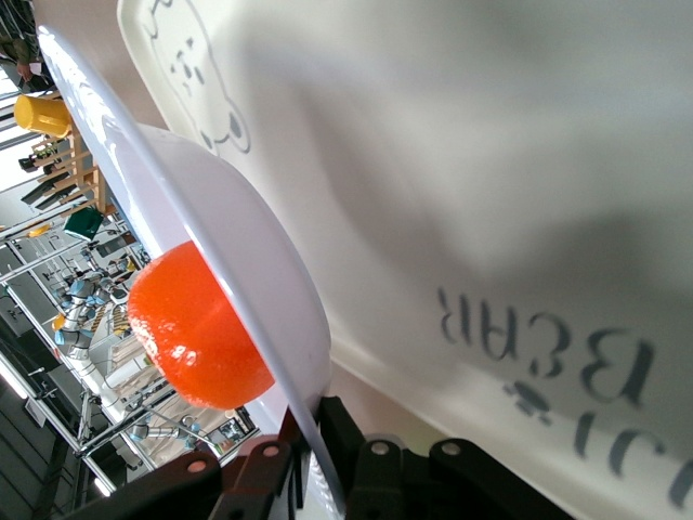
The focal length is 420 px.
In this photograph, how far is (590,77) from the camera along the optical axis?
8.5 centimetres

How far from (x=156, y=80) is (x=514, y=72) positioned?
308 mm

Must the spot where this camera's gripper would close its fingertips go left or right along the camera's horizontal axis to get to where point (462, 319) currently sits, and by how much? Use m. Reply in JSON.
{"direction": "right", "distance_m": 0.056}

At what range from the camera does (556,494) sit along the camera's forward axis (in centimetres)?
16.7

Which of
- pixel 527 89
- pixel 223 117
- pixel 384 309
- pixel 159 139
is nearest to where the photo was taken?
pixel 527 89

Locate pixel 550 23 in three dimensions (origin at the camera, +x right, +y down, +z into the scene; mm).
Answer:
(42, -49, 86)

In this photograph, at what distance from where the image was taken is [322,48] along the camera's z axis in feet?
0.49

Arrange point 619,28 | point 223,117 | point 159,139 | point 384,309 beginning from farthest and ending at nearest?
point 223,117 → point 384,309 → point 159,139 → point 619,28

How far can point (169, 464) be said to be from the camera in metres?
0.11

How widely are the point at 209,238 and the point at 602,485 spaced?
6.30 inches

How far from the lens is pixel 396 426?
27.7 centimetres

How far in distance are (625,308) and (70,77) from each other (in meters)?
0.18

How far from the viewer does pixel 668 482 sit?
125 millimetres

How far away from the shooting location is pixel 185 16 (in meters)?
0.23

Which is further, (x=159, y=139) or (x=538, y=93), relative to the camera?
(x=159, y=139)

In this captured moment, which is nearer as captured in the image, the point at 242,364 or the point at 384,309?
the point at 242,364

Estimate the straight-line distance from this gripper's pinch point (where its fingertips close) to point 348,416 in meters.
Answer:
0.03

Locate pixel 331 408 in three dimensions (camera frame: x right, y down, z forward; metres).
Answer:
(-0.006, 0.051, 0.144)

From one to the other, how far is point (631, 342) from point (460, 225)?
0.194 feet

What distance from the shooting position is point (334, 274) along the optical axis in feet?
0.83

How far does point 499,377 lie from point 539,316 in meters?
0.05

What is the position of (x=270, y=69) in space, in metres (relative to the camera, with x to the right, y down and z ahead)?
(-0.035, -0.086, 0.186)

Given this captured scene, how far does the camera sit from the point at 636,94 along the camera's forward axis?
0.08 metres

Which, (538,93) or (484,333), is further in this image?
(484,333)

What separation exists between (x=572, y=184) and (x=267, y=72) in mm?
143

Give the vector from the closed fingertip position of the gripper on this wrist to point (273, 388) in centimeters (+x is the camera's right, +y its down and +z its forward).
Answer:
(-3.0, 0.9, 6.2)

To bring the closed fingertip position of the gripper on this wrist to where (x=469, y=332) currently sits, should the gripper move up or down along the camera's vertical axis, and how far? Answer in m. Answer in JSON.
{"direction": "up", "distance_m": 0.031}
